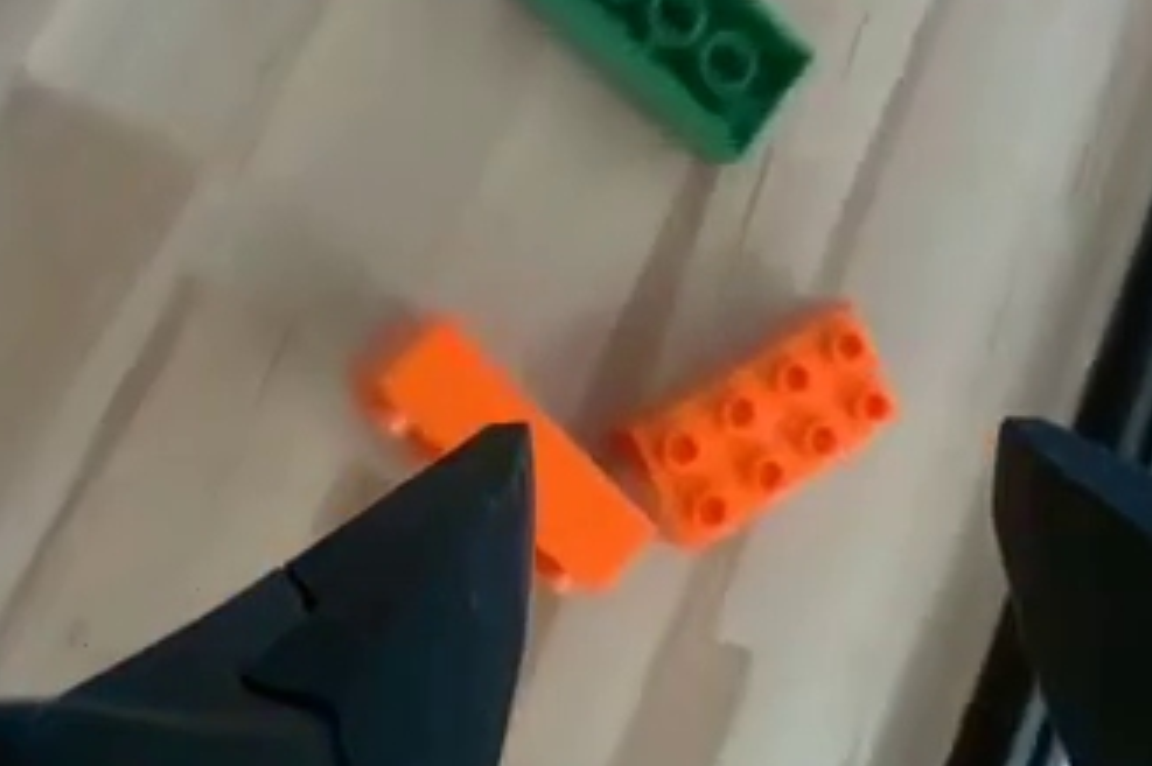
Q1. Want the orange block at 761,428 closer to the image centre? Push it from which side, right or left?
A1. right

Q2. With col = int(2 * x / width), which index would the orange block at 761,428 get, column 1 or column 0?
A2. column 1

